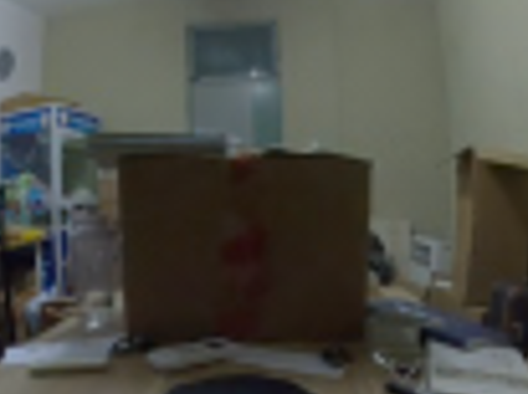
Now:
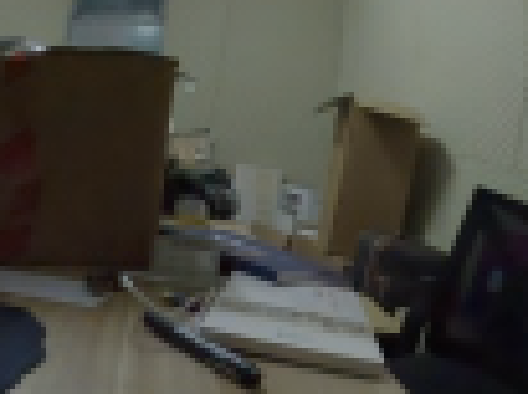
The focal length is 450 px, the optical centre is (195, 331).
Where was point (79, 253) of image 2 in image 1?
[302, 329]
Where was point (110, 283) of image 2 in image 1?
[342, 357]
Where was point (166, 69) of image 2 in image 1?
[364, 168]
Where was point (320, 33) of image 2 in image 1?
[425, 79]
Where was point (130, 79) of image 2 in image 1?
[338, 180]
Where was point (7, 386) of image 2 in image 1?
out of view
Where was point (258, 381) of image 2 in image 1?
out of view
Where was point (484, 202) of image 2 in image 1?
out of view
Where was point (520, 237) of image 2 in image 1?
out of view
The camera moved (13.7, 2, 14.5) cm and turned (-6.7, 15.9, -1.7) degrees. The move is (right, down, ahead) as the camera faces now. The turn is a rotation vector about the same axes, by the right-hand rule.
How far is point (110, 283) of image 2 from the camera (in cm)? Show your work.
Same point in image 1: (342, 357)
Lens distortion: too large to triangulate
Depth by eye ≈ 53.8 cm
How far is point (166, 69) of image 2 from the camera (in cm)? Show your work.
Same point in image 1: (364, 168)
Lens distortion: too large to triangulate
Depth by eye ≈ 53.6 cm
